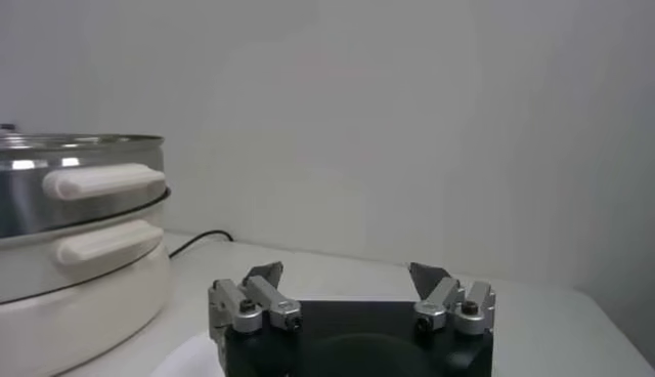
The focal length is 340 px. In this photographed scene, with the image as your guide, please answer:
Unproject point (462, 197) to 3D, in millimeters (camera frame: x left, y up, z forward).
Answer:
(-204, -7, 528)

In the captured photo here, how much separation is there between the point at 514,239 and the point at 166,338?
493mm

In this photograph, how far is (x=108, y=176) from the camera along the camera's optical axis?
29.9cm

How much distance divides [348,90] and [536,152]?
0.975ft

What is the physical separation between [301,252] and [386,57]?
368mm

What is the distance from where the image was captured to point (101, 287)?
33.5cm

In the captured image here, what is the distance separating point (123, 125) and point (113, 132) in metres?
0.036

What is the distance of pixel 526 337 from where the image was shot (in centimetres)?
39.1

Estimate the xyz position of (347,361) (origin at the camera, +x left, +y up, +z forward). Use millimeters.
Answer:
(-6, -63, 126)

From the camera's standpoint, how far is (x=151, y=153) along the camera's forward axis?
1.260 ft

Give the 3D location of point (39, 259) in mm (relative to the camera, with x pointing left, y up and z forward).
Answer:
(251, -58, 290)

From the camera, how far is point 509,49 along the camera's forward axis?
1.534 feet

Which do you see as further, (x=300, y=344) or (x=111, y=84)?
(x=111, y=84)

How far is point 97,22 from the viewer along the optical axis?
718 mm

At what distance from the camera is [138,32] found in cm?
68.9

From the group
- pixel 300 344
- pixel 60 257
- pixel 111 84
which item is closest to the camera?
pixel 300 344

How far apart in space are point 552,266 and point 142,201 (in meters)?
0.564

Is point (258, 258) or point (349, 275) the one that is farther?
point (258, 258)

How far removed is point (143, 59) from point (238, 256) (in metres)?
0.454

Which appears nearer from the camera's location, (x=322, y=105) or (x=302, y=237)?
(x=322, y=105)

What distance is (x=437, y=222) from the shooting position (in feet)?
1.803

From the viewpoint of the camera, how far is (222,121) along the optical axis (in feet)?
2.163

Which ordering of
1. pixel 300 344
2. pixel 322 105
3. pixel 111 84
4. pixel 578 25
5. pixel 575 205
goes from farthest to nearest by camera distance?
pixel 111 84
pixel 322 105
pixel 575 205
pixel 578 25
pixel 300 344
